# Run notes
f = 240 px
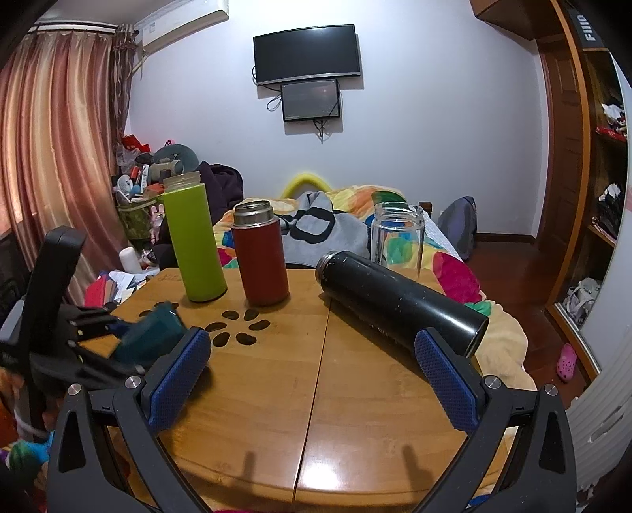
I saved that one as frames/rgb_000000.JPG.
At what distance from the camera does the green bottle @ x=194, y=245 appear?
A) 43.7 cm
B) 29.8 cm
B)
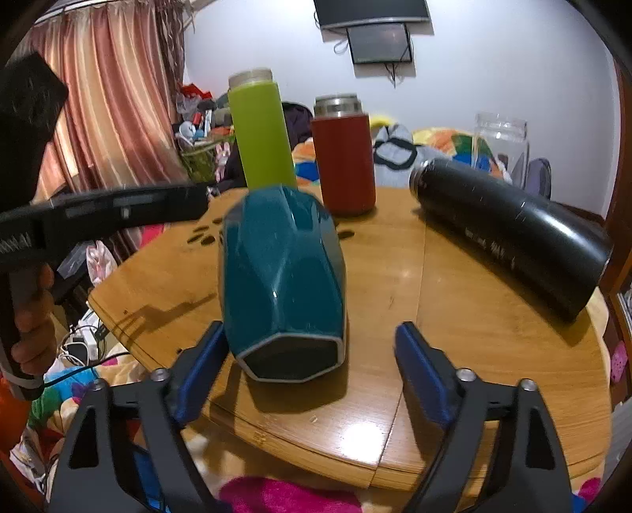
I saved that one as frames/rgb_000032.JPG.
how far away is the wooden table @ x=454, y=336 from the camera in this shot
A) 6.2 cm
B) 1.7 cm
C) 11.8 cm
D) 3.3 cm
C)
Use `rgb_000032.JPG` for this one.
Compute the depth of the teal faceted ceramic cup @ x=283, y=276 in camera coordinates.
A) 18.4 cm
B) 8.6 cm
B)
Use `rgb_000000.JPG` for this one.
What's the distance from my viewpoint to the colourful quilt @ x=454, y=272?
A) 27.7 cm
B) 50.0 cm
B)
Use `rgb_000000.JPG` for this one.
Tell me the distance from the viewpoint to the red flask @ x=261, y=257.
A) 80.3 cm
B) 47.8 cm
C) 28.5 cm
C)
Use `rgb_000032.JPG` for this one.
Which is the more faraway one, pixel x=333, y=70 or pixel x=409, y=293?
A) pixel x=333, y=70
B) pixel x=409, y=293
A)
